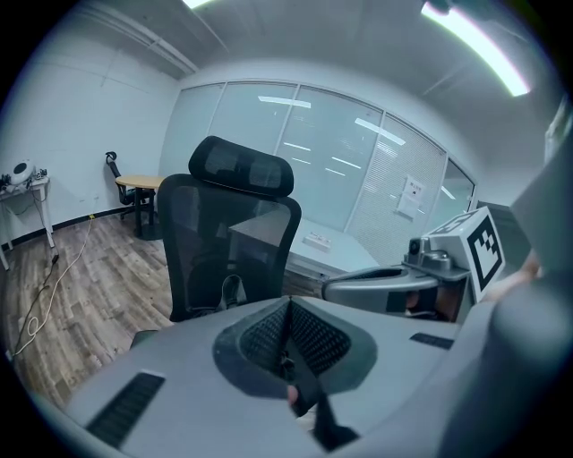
**Question:** dist the point at column 382, row 199 to the point at column 303, row 154? Use meters.
**Answer:** ~1.0 m.

**Question:** Could you figure out which of the point at column 303, row 154 and the point at column 196, row 265 is farther away?
**Answer:** The point at column 303, row 154.

**Question:** Which is at a greater distance from the camera, the point at column 404, row 272 or the point at column 348, row 224?
**Answer:** The point at column 348, row 224.

**Question:** What's the depth to the point at column 181, row 133? Use meters.
**Answer:** ~1.5 m.

**Question:** Tell me the distance from the viewpoint to the point at column 382, row 199. Use meters.
**Answer:** ~1.3 m.

**Question:** Please determine how far apart the point at column 181, row 133 and the point at column 404, row 272 are. Use meters.
**Answer:** ~2.8 m.

**Question:** What's the camera's distance to the point at column 353, row 140? Use meters.
**Answer:** ~1.2 m.

